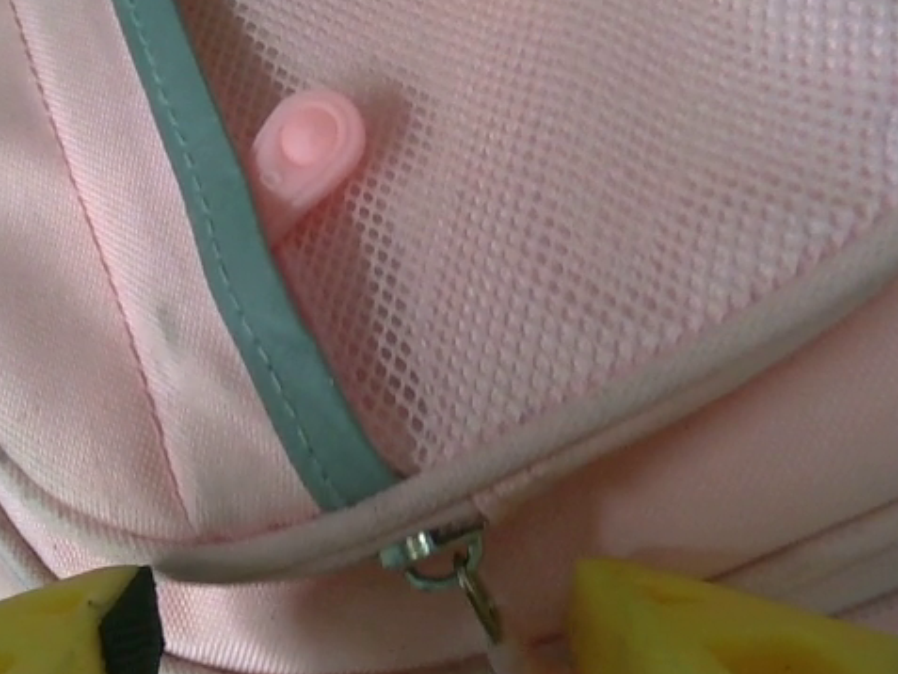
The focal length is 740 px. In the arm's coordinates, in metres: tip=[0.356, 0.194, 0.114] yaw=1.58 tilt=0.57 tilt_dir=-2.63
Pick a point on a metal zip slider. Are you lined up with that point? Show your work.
Metal zip slider: pixel (437, 554)
Going straight down, the gripper lands at: (361, 597)
Gap right in the image ≈ 0.013 m
Gap up in the image ≈ 0.010 m
Image right, in the arm's axes = (cos(yaw), sin(yaw)) = (cos(1.58), sin(1.58)) = (-0.009, 1.000)
Image up, in the arm's axes = (-sin(yaw), cos(yaw)) = (-1.000, -0.009)
Move = gap right × image right + gap up × image up = 0.013 × (-0.009, 1.000) + 0.010 × (-1.000, -0.009) = (-0.010, 0.013) m
Goal = tip + move = (0.356, 0.194) + (-0.010, 0.013) = (0.346, 0.207) m
Length of the move = √((-0.010)² + 0.013²) = 0.016 m
Lined up (within 0.02 m)? 0.016 < 0.02, so yes
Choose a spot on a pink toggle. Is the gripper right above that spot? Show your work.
Pink toggle: pixel (309, 149)
Going straight down, the gripper lands at: (361, 597)
Gap right in the image ≈ -0.001 m
Gap up in the image ≈ 0.055 m
Image right, in the arm's axes = (cos(yaw), sin(yaw)) = (cos(1.58), sin(1.58)) = (-0.009, 1.000)
Image up, in the arm's axes = (-sin(yaw), cos(yaw)) = (-1.000, -0.009)
Move = gap right × image right + gap up × image up = -0.001 × (-0.009, 1.000) + 0.055 × (-1.000, -0.009) = (-0.055, -0.001) m
Goal = tip + move = (0.356, 0.194) + (-0.055, -0.001) = (0.301, 0.193) m
Length of the move = √((-0.055)² + (-0.001)²) = 0.055 m
Lined up (within 0.02 m)? 0.055 ≥ 0.02, so no
